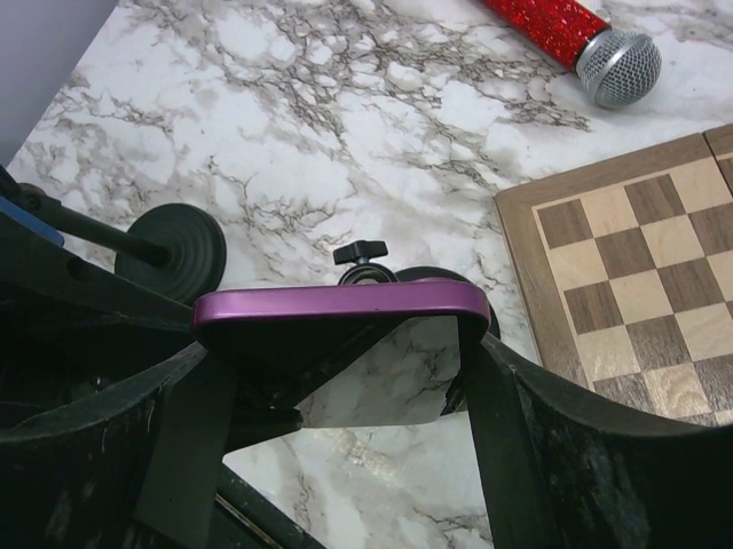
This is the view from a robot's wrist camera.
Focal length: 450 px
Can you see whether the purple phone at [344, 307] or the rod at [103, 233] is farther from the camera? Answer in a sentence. Given the purple phone at [344, 307] and the rod at [103, 233], the farther one from the lens is the rod.
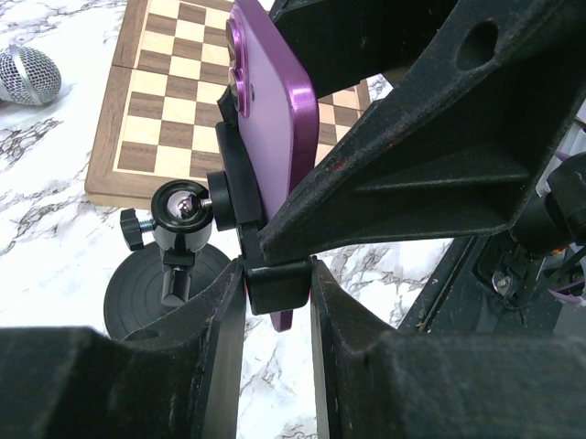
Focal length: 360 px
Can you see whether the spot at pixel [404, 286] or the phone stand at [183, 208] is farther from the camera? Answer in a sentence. Given the spot at pixel [404, 286] and the phone stand at [183, 208], the farther one from the lens is the spot at pixel [404, 286].
